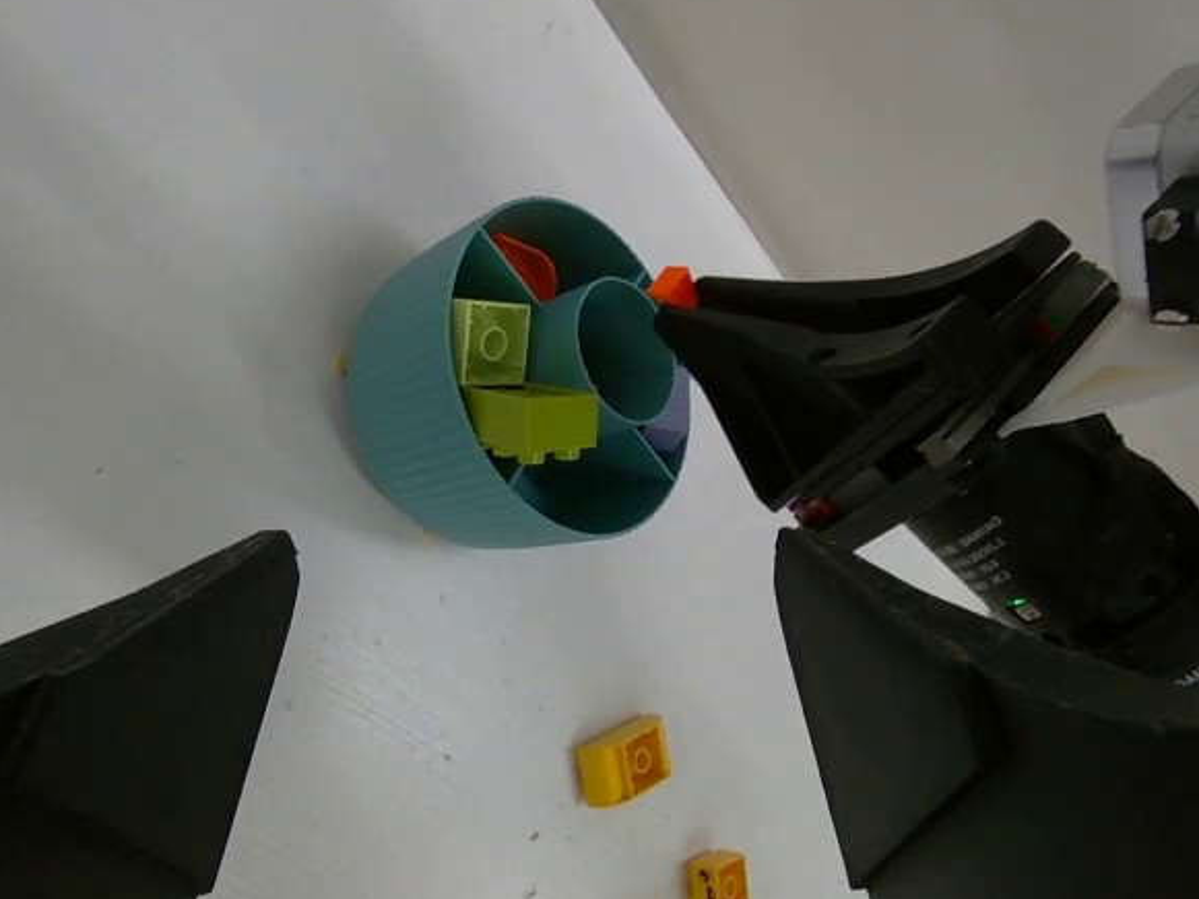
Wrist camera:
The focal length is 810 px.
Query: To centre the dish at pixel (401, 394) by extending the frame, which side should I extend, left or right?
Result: left
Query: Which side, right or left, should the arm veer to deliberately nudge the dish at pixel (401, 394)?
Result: left
